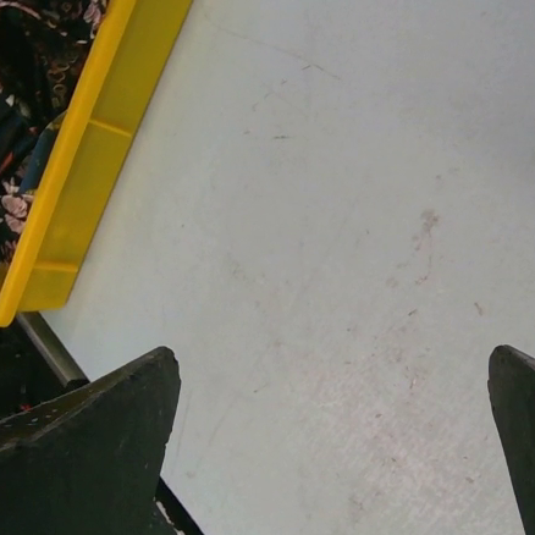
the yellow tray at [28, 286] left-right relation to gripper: left
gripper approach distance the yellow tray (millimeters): 193
